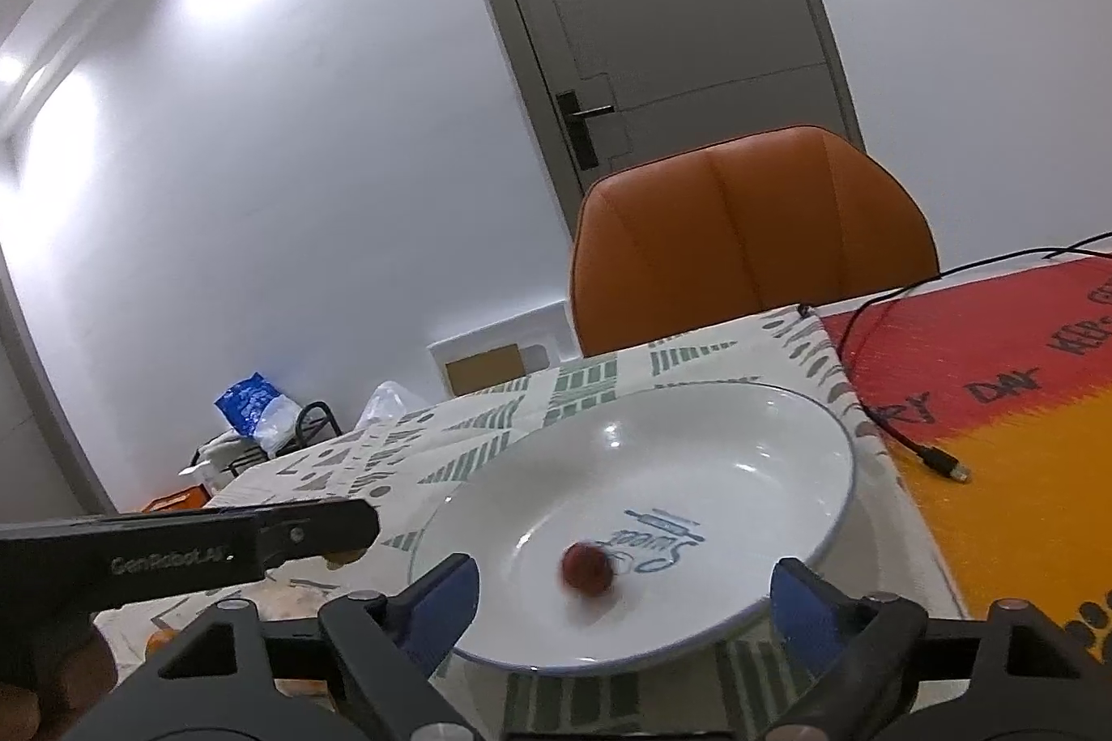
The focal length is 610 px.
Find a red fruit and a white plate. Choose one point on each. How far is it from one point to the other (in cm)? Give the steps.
Red fruit: at (584, 567), depth ≈ 25.6 cm
White plate: at (700, 483), depth ≈ 30.7 cm
Offset in the image plane ≈ 6.5 cm
Depth offset = 30.7 - 25.6 = 5.1 cm
Total distance = sqrt(offset in the image plane^2 + depth offset^2) = sqrt(6.5^2 + 5.1^2) = 8.3 cm
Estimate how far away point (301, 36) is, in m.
1.40
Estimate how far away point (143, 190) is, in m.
1.59
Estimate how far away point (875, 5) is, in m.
1.04
